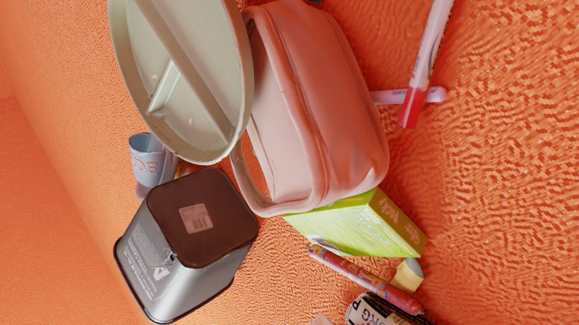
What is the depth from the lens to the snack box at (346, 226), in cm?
46.1
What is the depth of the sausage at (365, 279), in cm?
47.1
